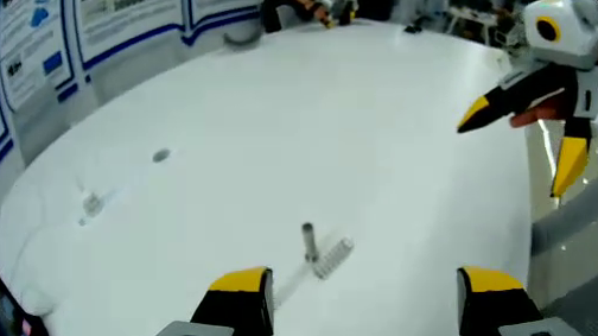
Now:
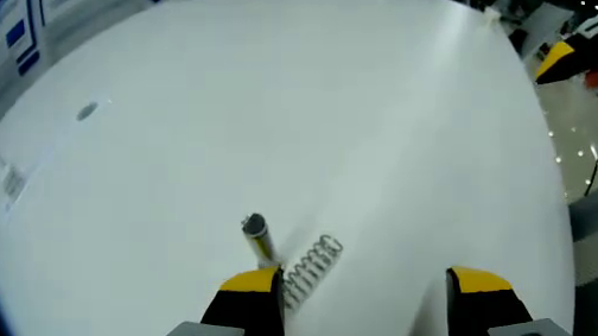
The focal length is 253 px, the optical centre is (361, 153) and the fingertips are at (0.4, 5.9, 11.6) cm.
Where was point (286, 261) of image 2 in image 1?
[320, 253]
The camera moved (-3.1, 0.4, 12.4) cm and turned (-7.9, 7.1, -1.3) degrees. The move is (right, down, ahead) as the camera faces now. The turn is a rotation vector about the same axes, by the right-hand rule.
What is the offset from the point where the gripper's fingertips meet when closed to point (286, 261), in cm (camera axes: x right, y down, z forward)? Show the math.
Match in image 1: (320, 253)
Lens distortion: large, but it has little effect on this depth
With the camera's turn undone = (320, 253) rotated by (7.9, -7.1, 1.3) degrees = (288, 215)
Parallax in y = 215 − 261 = -46 px
Pixels from centre = 215 − 153 = 62 px
Depth = (focal length × move down − pixels from centre × move ahead) ÷ parallax = (253 × 0.4 − 62 × 12.4) ÷ (-46) = (101.2 − 768.8) ÷ (-46) = -667.6 ÷ (-46) = 14.5 cm
Right of the camera ≈ -4.7 cm
Down from the camera ≈ 6.9 cm
From the fingertips = (right, down, depth) − fingertips = (-4.7, 6.9, 14.5) − (0.4, 5.9, 11.6) = (-5.1, 1.0, 2.9) cm
Between the fingers? no
